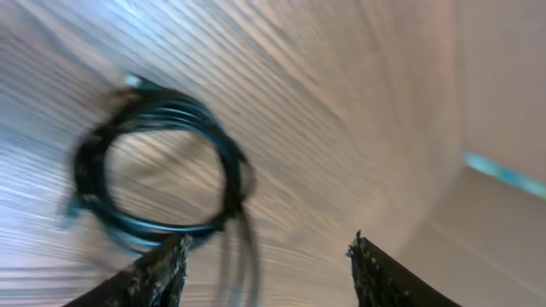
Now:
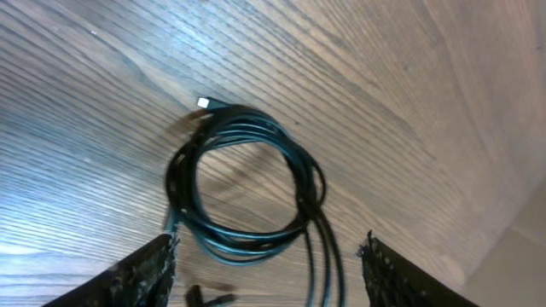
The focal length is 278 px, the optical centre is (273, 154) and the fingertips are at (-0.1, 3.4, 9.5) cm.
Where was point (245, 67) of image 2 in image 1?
[182, 48]
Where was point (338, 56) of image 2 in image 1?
[281, 49]
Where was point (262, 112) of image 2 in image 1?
[195, 100]
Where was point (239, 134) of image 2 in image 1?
[167, 119]
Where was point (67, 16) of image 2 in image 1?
out of view
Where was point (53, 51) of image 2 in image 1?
out of view
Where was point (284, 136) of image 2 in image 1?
[216, 127]
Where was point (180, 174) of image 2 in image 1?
[91, 158]
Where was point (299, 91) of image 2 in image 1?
[239, 80]
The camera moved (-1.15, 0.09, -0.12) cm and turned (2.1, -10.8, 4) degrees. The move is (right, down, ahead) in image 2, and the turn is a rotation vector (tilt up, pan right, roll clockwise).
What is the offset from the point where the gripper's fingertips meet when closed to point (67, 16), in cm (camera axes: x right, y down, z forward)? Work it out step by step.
Match in image 1: out of view, so can't triangulate
Depth by eye ≈ 16.5 cm
Right of the camera ≈ -12.4 cm
Down from the camera ≈ -8.3 cm
From the fingertips = (right, down, depth) - fingertips = (-12.4, -8.3, 16.5) - (-0.1, 3.4, 9.5) = (-12.3, -11.7, 7.0) cm
Between the fingers? no
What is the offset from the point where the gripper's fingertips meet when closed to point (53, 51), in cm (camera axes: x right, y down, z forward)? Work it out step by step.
Match in image 1: out of view, so can't triangulate
Depth by eye ≈ 16.8 cm
Right of the camera ≈ -13.5 cm
Down from the camera ≈ -6.3 cm
From the fingertips = (right, down, depth) - fingertips = (-13.5, -6.3, 16.8) - (-0.1, 3.4, 9.5) = (-13.4, -9.7, 7.3) cm
Between the fingers? no
